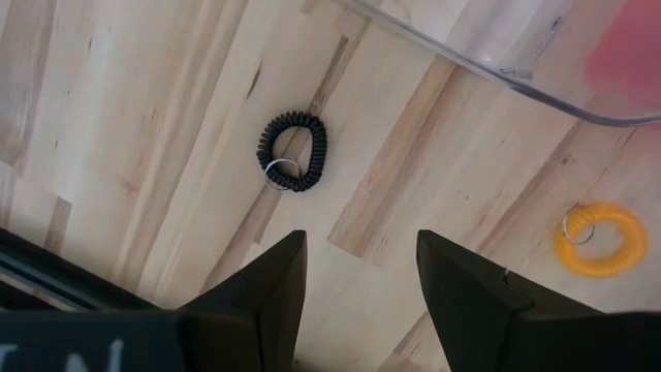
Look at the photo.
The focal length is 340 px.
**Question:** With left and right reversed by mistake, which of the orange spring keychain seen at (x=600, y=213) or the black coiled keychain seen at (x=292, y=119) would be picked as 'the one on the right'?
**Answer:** The black coiled keychain.

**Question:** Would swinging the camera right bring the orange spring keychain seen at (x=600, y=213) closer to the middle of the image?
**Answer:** Yes.

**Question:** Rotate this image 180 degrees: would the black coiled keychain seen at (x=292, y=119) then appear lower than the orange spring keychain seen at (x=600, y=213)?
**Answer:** Yes.

